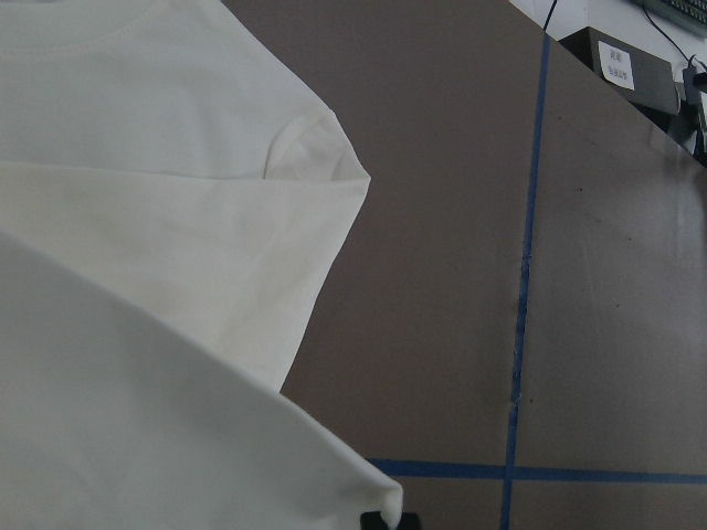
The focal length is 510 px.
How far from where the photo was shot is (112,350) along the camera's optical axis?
8.05 inches

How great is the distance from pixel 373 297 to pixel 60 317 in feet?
0.62

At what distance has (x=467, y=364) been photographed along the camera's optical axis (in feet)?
1.27

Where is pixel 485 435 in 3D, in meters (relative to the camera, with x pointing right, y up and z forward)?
(0.100, -0.127, 0.390)

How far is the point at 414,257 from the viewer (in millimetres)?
365

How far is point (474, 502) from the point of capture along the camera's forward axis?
1.233 feet

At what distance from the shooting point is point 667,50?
0.90 m

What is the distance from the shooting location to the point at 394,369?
34.4 centimetres

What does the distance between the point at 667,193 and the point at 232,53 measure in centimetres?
55.5

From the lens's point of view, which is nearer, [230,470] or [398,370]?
[230,470]

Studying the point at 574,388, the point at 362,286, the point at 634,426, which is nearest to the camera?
the point at 362,286

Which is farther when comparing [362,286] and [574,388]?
[574,388]

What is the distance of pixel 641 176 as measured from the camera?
1.915ft

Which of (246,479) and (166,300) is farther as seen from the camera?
(166,300)

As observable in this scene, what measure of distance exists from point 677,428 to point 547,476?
0.25 meters

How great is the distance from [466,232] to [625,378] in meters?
0.26

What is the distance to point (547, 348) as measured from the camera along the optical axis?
1.465 feet

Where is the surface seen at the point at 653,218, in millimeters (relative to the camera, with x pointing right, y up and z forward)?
(345, 58, 590)

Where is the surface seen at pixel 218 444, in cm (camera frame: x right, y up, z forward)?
(-5.3, -6.9, 20.2)

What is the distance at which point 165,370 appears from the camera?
0.666 feet

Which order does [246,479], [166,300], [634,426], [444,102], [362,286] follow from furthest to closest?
[634,426] > [444,102] > [362,286] > [166,300] > [246,479]

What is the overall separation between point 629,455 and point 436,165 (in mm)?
360

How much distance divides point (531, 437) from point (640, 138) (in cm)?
38.2
